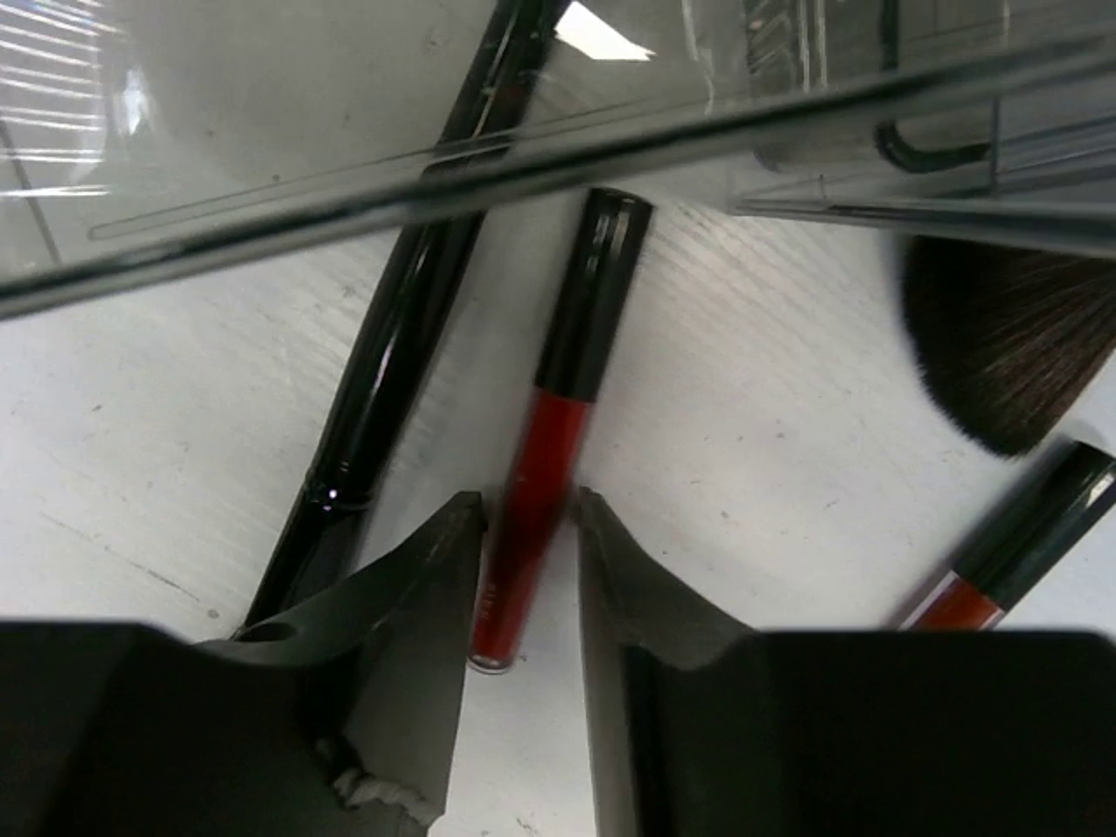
The vector from the red lip gloss at column 614, row 217 to the brush at column 1008, row 326 has a length of 7.8 cm.
The true width of the red lip gloss at column 614, row 217 is 1.1 cm.
The longest side of the red lip gloss at column 614, row 217 is approximately 10.7 cm.
The red lip gloss at column 614, row 217 lies at roughly 12.2 cm from the camera.
Along the camera's viewing axis, the brush at column 1008, row 326 is 12.8 cm out.
The real width of the red tube at column 536, row 496 is roughly 1.1 cm.
The estimated depth of the red tube at column 536, row 496 from the camera is 14.0 cm.
